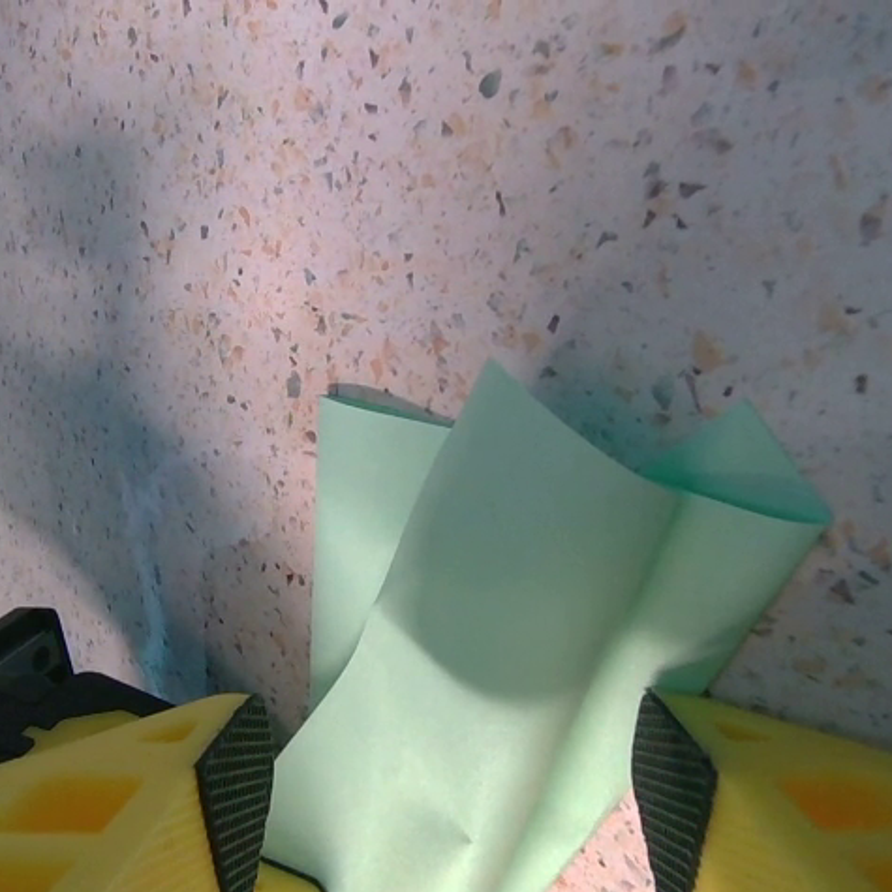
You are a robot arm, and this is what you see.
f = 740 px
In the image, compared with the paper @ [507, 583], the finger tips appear lower.
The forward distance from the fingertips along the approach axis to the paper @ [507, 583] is 12 millimetres.
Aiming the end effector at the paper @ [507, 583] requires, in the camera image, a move up.
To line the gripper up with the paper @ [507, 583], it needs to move 7 millimetres right.
